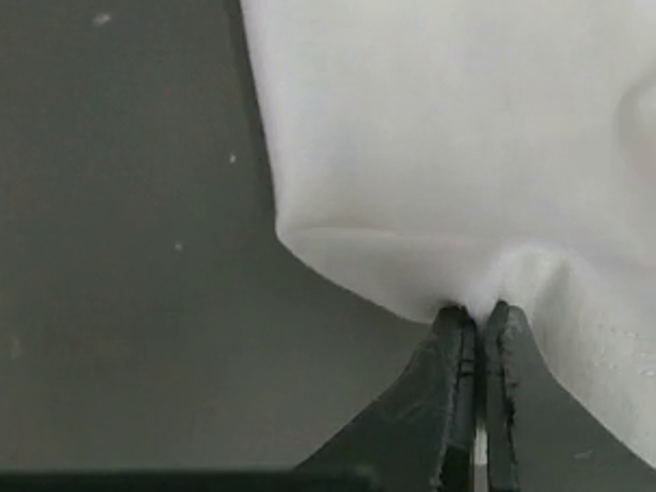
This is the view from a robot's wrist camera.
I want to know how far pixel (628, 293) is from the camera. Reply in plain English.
21.7cm or so.
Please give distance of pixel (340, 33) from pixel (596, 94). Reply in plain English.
Close to 7.2cm.
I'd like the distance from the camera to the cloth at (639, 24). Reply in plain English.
22.2cm, roughly.
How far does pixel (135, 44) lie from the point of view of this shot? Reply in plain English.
It's 19.2cm away.
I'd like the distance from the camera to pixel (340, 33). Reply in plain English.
Maybe 20.6cm.
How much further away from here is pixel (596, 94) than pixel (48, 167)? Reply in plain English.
Roughly 2.9cm.
